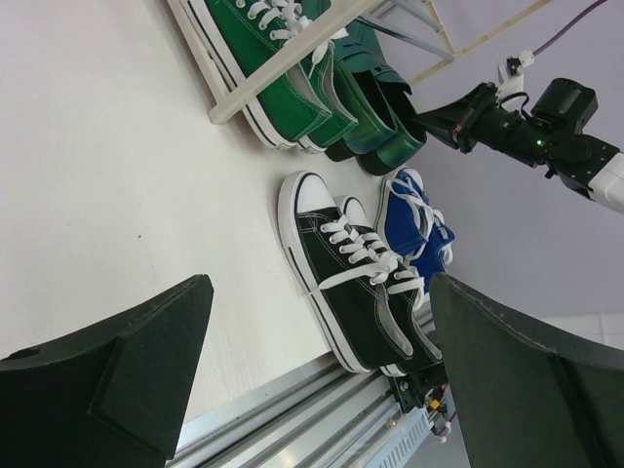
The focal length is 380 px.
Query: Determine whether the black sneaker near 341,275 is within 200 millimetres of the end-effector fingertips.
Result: no
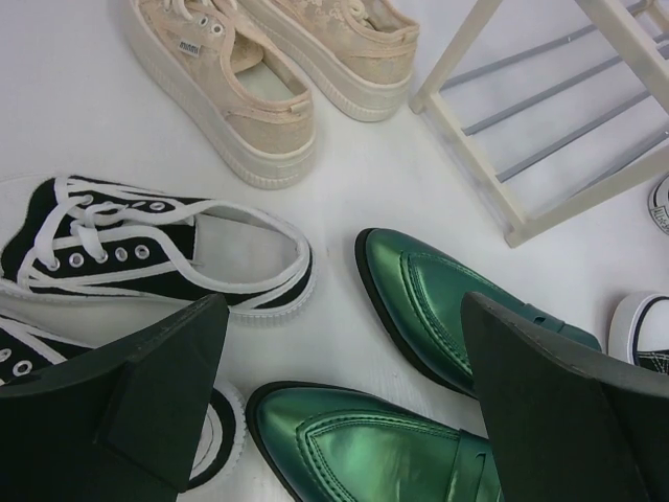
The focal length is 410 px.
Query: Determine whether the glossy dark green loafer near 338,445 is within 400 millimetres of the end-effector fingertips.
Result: yes
